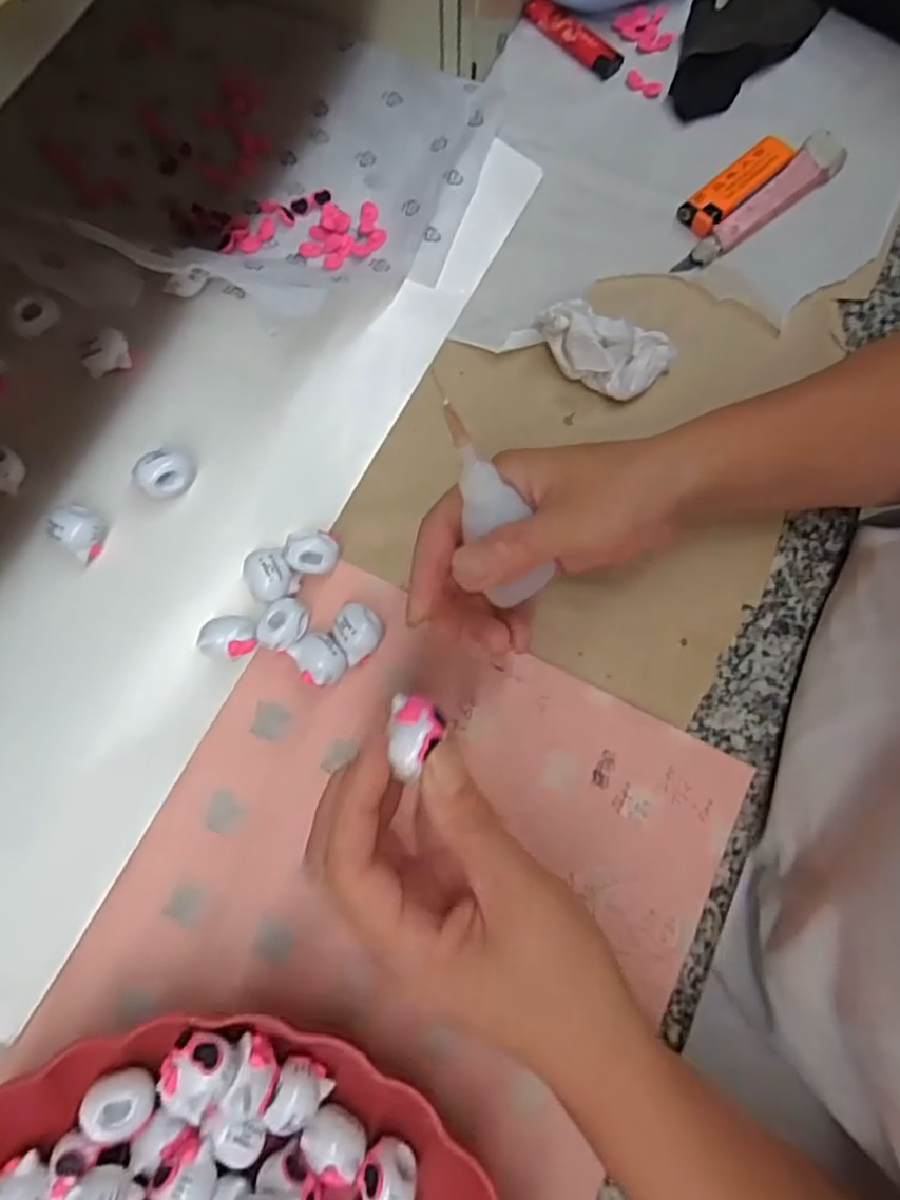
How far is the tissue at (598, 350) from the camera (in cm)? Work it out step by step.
Edge pixels: (539, 317), (666, 371)
Physical size parallel to the image plane ≈ 7.6 cm
Apparent size = √((666 − 539)² + (371 − 317)²) = 138 px
Focal length ≈ 720 px
Distance = focal length × physical size / apparent size = 720 × 7.6 / 138 = 39.7 cm
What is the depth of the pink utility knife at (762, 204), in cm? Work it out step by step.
Edge pixels: (680, 273), (832, 134)
Physical size parallel to the image plane ≈ 12.2 cm
Apparent size = √((832 − 680)² + (273 − 134)²) = 206 px
Distance = focal length × physical size / apparent size = 720 × 12.2 / 206 = 42.6 cm
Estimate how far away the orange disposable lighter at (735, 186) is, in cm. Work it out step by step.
Edge pixels: (685, 227), (785, 141)
Physical size parallel to the image plane ≈ 7.9 cm
Apparent size = √((785 − 685)² + (227 − 141)²) = 132 px
Distance = focal length × physical size / apparent size = 720 × 7.9 / 132 = 43.1 cm
